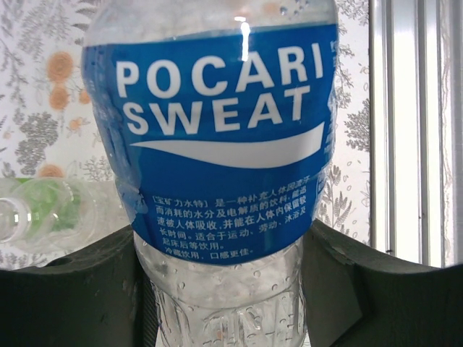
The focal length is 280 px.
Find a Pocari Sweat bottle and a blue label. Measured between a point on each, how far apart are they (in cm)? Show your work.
Pocari Sweat bottle: at (211, 92), depth ≈ 5.3 cm
Blue label: at (215, 124), depth ≈ 5.5 cm
Difference in the image plane ≈ 0.6 cm
Depth difference = 5.5 - 5.3 = 0.2 cm
Total distance = sqrt(difference in the image plane^2 + depth difference^2) = sqrt(0.6^2 + 0.2^2) = 0.6 cm
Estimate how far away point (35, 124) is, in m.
0.367
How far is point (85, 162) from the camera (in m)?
0.350
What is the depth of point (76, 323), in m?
0.060
